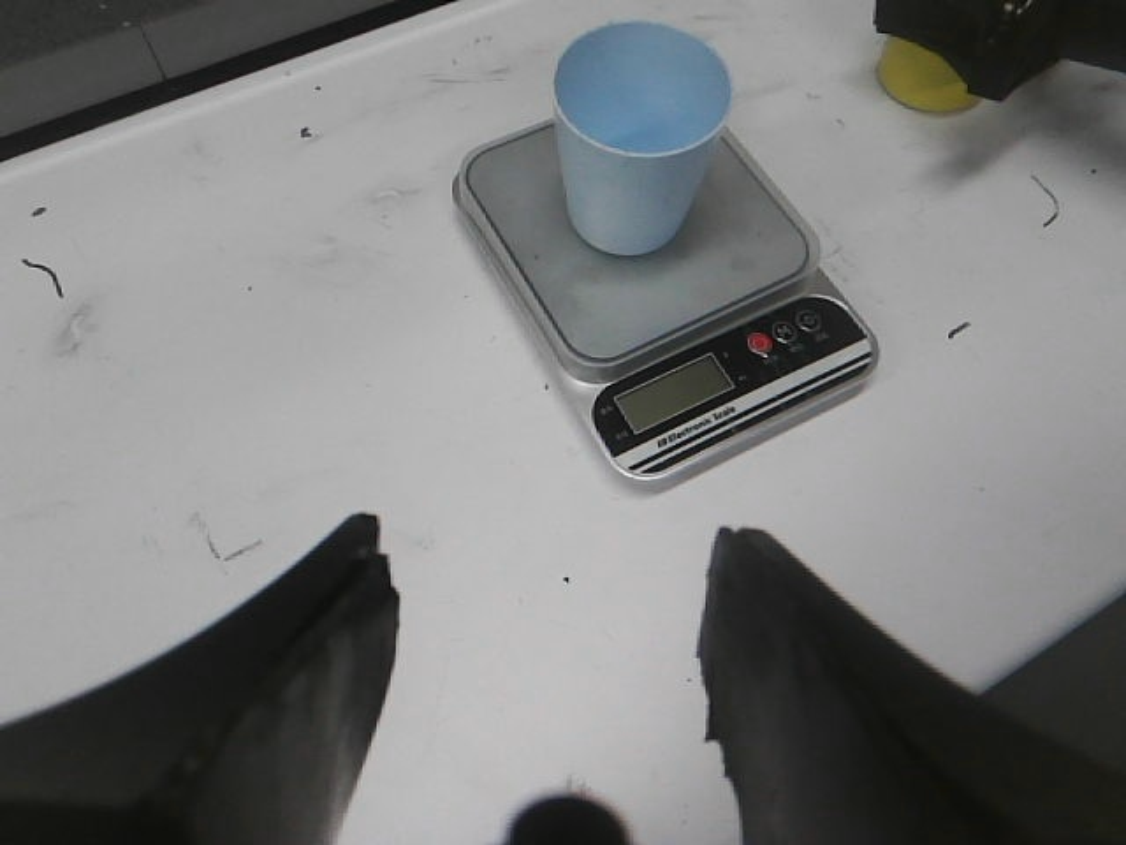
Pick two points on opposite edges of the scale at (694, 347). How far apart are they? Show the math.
Actual span ≈ 14.4 cm
Edges: (541, 340), (785, 202)
Apparent span = √((785 − 541)² + (340 − 202)²) = 280 px
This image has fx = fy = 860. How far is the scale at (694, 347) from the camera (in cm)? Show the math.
Depth = focal length × actual span ÷ apparent span = 860 × 14.4 ÷ 280 = 44.2 cm
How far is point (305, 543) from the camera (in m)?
0.385
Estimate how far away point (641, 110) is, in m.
0.395
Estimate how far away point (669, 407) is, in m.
0.396
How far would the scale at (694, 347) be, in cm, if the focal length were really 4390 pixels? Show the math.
Depth = focal length × actual span ÷ apparent span = 4390 × 14.4 ÷ 280 = 225.8 cm
